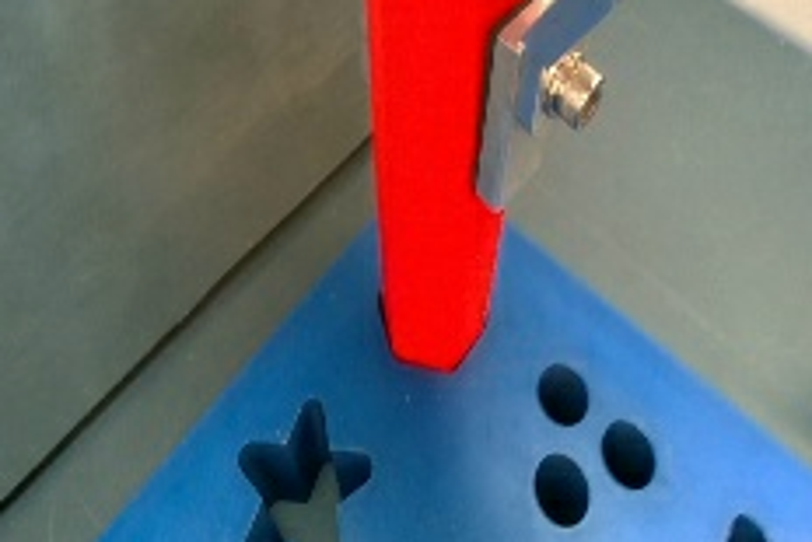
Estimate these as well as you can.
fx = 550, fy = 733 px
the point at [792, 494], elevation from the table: 50 millimetres
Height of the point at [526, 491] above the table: 50 millimetres
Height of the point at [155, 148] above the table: 51 millimetres
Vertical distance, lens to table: 235 millimetres
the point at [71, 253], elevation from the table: 43 millimetres
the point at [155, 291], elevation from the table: 19 millimetres
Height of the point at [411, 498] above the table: 49 millimetres
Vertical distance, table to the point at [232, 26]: 65 millimetres
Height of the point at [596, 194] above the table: 0 millimetres
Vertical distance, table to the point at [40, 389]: 21 millimetres
